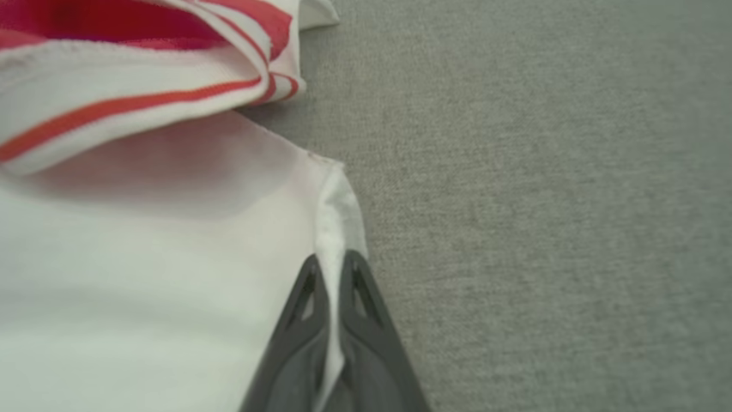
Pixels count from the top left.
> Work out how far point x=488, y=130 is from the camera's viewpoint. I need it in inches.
Around 5.5 in.
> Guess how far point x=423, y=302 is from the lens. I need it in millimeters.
Around 102 mm.
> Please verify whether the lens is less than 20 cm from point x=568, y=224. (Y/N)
Y.
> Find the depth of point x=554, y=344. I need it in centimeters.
Around 9.6 cm.
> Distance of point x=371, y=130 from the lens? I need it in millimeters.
Around 141 mm.
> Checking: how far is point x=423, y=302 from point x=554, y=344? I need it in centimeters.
Around 2.9 cm.
